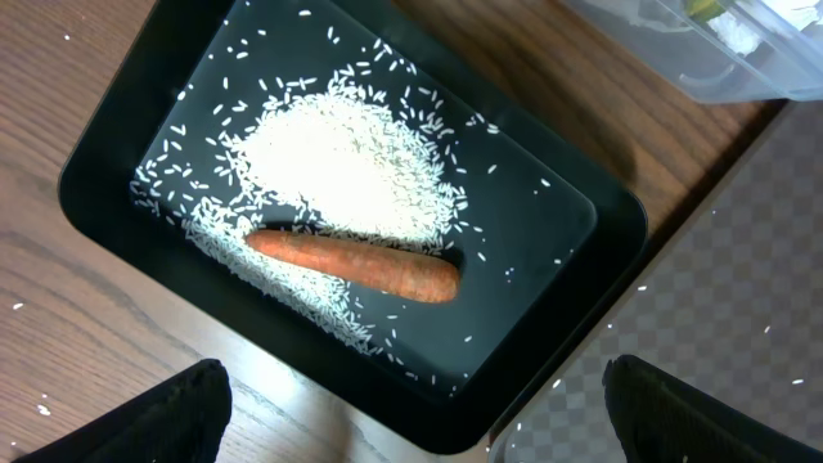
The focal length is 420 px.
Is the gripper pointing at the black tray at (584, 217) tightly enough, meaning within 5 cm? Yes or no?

No.

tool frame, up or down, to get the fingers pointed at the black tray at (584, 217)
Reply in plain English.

In the gripper frame, pointing straight at the black tray at (584, 217) requires the gripper to move down.

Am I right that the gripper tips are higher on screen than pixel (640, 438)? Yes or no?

Yes.

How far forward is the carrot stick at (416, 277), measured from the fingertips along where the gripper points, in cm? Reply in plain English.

13.5 cm from the fingertips.

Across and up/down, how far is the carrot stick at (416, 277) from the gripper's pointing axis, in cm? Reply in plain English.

Move 0.1 cm to the right and 5.7 cm down.

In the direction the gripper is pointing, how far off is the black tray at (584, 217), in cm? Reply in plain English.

It's 16.5 cm.

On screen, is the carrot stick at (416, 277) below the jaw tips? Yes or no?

No.

